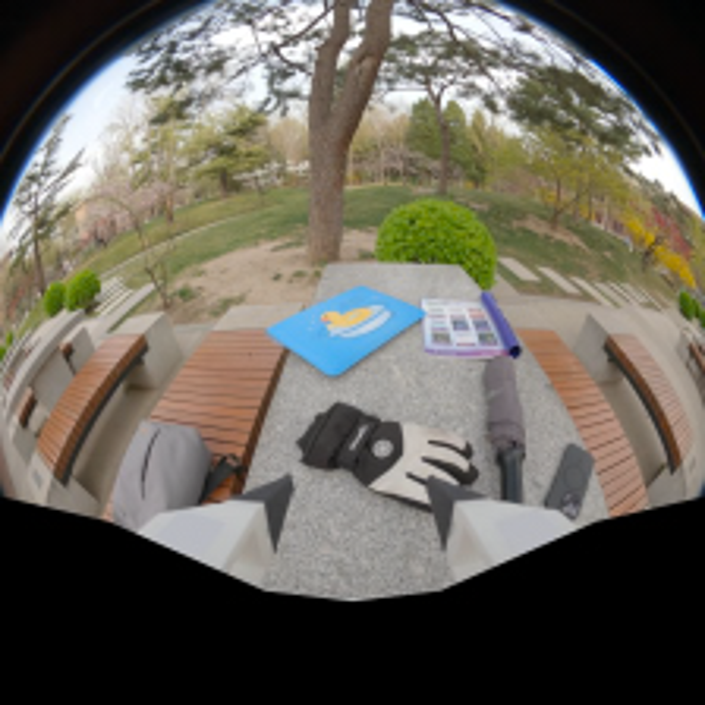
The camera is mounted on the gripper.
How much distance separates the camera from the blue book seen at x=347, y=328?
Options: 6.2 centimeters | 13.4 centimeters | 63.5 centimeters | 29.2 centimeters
63.5 centimeters
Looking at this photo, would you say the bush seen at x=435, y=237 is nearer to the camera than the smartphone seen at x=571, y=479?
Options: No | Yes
No
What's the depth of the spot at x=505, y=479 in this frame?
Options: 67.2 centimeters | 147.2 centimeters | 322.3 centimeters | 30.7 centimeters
30.7 centimeters
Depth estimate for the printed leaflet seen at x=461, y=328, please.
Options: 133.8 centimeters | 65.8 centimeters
65.8 centimeters
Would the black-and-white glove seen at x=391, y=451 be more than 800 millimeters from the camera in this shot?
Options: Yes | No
No
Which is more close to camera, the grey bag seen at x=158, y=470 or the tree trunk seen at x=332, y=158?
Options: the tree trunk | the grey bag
the grey bag
